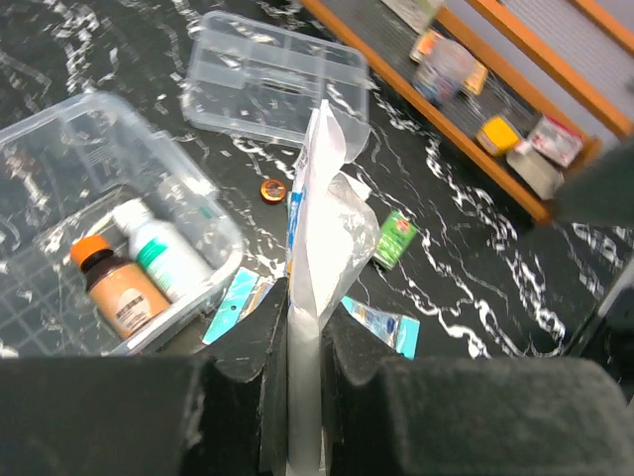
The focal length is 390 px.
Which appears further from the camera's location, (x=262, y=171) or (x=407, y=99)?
(x=407, y=99)

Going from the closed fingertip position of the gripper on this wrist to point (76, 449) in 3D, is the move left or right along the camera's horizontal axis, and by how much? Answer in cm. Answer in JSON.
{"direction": "left", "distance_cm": 1.6}

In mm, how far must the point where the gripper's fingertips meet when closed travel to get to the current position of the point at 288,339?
48

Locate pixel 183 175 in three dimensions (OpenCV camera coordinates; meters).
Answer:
(-0.087, -0.045, 0.267)

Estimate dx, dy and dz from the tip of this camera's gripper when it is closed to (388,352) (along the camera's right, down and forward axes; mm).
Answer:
(19, 5, -67)

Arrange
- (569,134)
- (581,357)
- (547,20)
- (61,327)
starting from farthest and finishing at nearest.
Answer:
(569,134) → (581,357) → (547,20) → (61,327)

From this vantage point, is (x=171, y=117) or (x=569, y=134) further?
(x=569, y=134)

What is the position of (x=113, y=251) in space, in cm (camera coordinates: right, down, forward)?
(-16.6, 0.9, 32.6)

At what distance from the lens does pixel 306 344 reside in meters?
0.100

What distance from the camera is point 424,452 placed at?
0.095 feet

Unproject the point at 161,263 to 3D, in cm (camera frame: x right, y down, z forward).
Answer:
(-12.1, 1.9, 31.8)

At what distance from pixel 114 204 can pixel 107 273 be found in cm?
9.2

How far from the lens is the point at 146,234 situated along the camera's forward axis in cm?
32.2

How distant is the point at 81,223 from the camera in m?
0.354

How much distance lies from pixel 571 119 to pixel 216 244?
55.8 centimetres

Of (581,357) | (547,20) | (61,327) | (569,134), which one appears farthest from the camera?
(569,134)

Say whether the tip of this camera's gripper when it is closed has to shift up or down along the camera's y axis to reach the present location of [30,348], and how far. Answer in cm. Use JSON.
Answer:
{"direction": "down", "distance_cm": 6.8}

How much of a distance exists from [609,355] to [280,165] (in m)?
0.448

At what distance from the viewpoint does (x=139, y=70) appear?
0.427m

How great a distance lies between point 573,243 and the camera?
510 mm

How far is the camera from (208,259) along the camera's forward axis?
33.7cm

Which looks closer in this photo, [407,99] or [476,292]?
[476,292]

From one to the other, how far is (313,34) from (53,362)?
56.4cm

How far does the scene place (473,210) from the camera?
48.3 cm

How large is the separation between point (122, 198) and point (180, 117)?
4.44 inches

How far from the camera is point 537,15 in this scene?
39.9cm

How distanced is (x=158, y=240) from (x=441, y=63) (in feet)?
1.281
